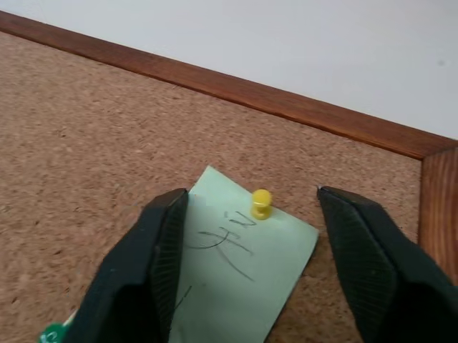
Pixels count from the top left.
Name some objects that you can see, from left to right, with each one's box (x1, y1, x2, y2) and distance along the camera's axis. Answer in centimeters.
- wood framed cork board: [0, 12, 458, 342], 12.9 cm
- light green paper note: [169, 166, 318, 343], 9.1 cm
- yellow push pin: [250, 189, 272, 220], 9.7 cm

